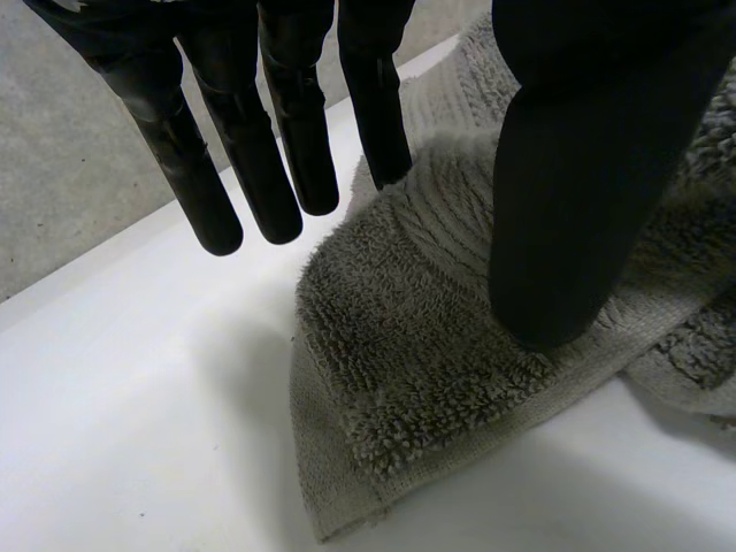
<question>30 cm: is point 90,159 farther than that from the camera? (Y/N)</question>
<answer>Y</answer>
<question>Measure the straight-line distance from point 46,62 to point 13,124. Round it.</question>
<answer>~8 cm</answer>
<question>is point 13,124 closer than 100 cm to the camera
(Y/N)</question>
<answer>Y</answer>
